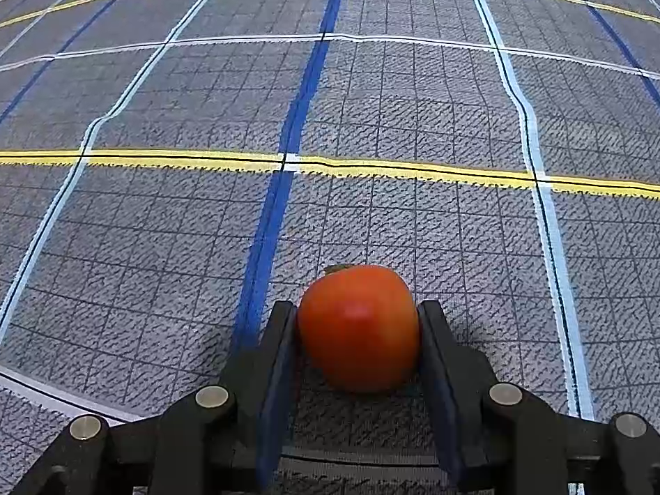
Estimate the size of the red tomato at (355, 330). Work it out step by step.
True span ≈ 3.0 cm
Edges: (301, 340), (417, 320)
Span in the image = √((417 - 301)² + (340 - 320)²) = 118 px
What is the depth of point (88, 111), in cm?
20.3
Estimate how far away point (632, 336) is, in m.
0.119
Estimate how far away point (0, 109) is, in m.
0.215
